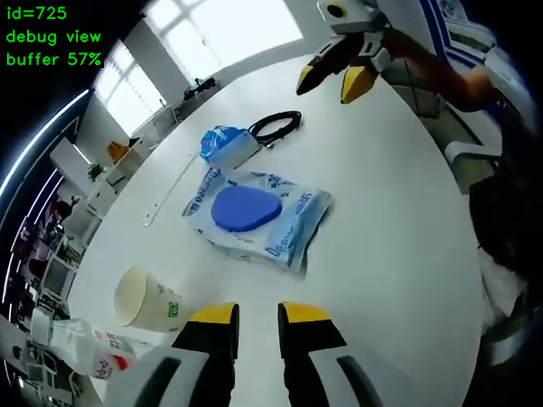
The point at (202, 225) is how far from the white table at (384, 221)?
Roughly 0.235 meters.

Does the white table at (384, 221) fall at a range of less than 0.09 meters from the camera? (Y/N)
N

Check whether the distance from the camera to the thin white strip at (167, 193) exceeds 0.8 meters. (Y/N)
N

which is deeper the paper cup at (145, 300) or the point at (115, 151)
The point at (115, 151) is further away.

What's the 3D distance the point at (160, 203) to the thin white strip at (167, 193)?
About 0.033 meters.

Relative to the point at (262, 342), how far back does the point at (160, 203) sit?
By about 0.277 meters.

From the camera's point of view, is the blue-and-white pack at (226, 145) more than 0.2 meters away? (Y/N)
Y

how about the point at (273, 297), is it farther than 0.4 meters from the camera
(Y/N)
N

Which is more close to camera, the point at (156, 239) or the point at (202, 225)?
The point at (202, 225) sits closer.

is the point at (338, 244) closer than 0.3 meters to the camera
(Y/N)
Y

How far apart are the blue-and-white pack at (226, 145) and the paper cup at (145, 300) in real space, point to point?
Estimated: 0.294 meters.

